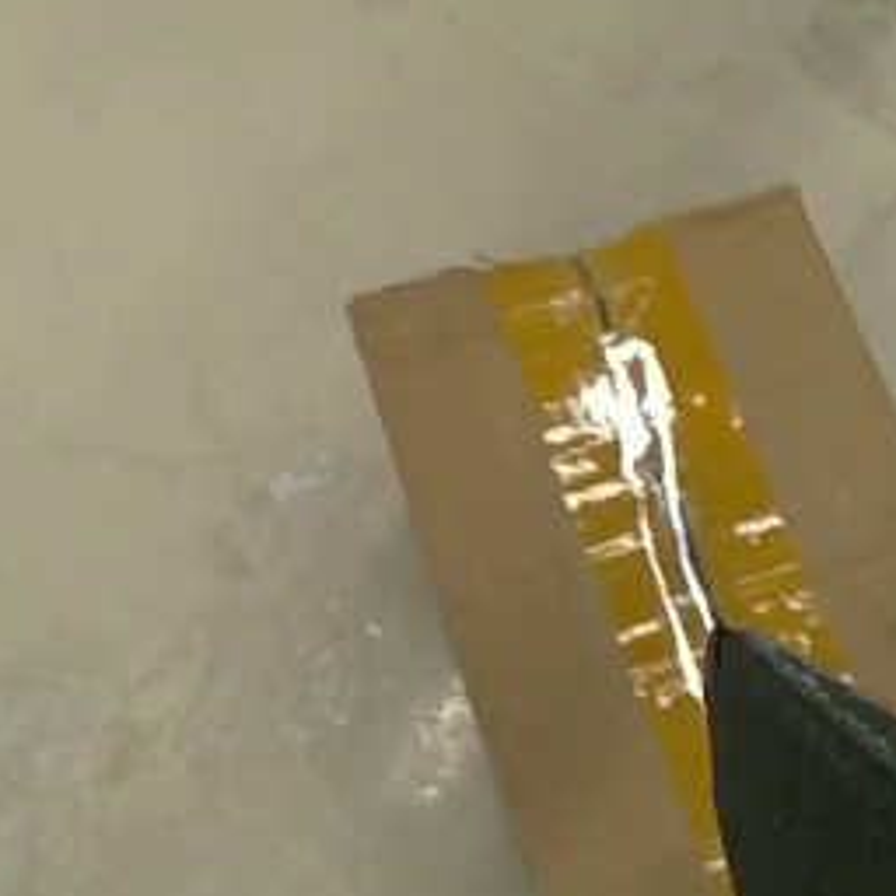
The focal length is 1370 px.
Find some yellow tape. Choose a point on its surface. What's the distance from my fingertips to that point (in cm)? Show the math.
Where the fingertips would meet: at (300, 653), depth ≈ 14.8 cm
Yellow tape: at (645, 435), depth ≈ 30.6 cm
Forward = object depth - fingertip depth = 30.6 - 14.8 = 15.8 cm
Right of the fingertips ≈ 6.9 cm
Down from the fingertips ≈ -2.3 cm
Total distance = √(forward² + right² + down²) = √(15.8² + 6.9² + (-2.3)²) = 17.4 cm
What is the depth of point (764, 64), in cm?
49.2
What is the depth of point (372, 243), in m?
0.485
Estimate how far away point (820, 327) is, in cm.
31.4
